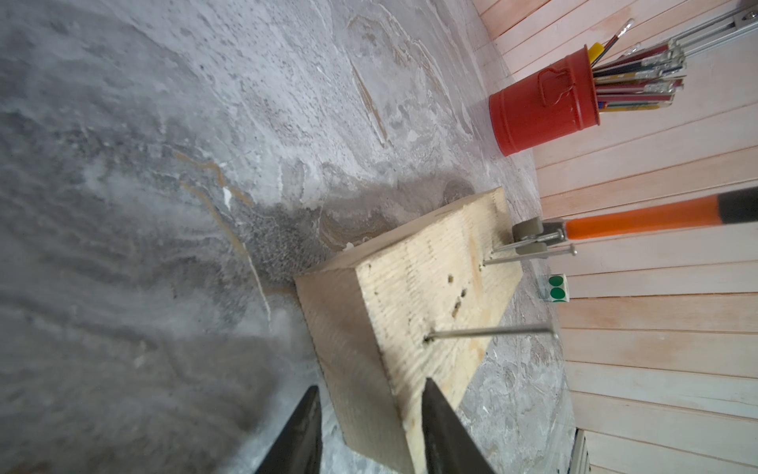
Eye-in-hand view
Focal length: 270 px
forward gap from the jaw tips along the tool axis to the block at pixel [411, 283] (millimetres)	28
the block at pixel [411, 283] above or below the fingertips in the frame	above
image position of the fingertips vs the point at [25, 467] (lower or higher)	higher
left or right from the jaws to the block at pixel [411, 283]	right
